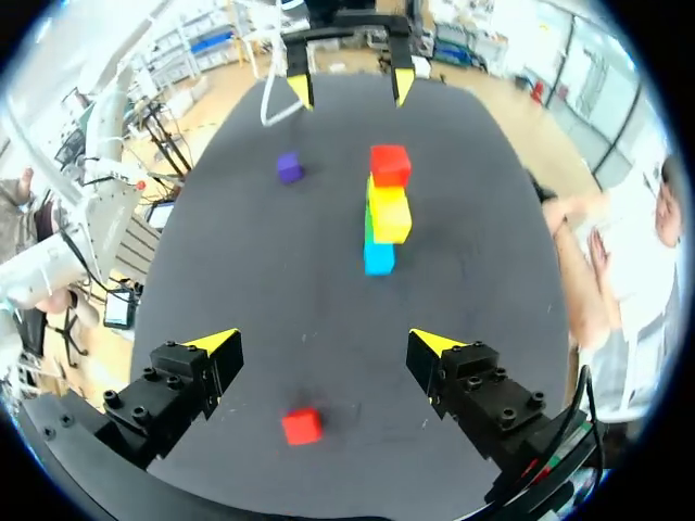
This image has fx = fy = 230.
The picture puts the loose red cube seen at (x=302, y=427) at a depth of 0.170 m.
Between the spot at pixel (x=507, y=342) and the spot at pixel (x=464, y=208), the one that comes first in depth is the spot at pixel (x=507, y=342).
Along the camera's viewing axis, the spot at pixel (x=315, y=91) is 0.466 m out.
